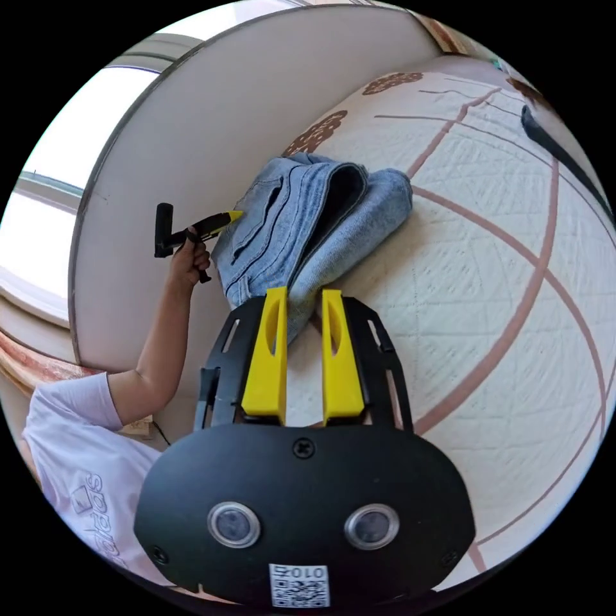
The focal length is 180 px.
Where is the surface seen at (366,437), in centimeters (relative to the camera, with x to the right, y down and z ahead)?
(1.8, 3.8, 4.6)

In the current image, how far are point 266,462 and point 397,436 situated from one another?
41 millimetres

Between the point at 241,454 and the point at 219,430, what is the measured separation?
0.011m

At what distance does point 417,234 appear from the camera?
12.9 centimetres

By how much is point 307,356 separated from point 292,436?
0.146 metres

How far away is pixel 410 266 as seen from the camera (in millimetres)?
133

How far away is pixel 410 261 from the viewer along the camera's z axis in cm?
13.3

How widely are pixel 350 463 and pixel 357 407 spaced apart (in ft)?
0.075

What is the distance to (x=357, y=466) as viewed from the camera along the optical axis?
1.57 inches

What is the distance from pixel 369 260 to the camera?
16.0 centimetres

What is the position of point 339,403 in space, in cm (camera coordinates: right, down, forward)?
(1.2, 3.4, 6.3)

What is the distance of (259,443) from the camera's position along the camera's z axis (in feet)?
0.148

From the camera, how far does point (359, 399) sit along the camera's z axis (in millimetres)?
64

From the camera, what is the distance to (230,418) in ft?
0.184

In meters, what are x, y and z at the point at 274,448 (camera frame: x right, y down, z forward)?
(-0.010, 0.040, 0.044)

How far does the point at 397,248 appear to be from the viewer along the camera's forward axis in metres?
0.142
